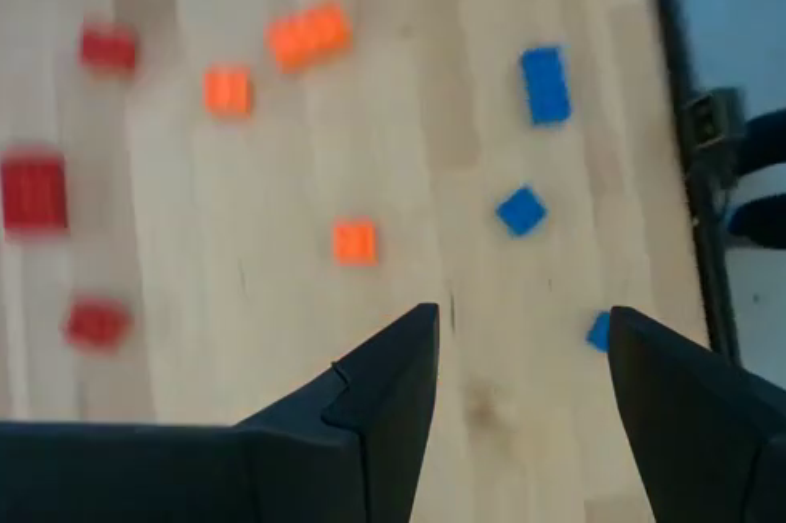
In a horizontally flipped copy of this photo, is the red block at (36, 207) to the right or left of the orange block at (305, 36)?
right

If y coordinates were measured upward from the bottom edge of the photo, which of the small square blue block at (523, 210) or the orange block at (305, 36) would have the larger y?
the orange block

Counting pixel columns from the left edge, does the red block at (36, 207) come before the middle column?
yes

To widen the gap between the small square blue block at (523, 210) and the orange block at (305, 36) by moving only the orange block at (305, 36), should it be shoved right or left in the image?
left

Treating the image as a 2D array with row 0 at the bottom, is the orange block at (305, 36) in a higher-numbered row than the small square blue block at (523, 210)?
yes

